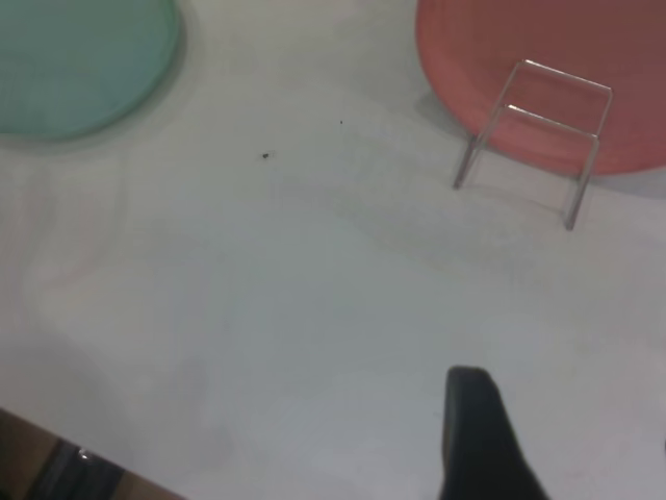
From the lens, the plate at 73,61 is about 52.5 cm away.
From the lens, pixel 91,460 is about 41.2 cm away.
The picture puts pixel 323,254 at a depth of 45.6 cm.
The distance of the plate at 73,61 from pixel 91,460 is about 31.8 cm.
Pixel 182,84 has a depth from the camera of 52.1 cm.
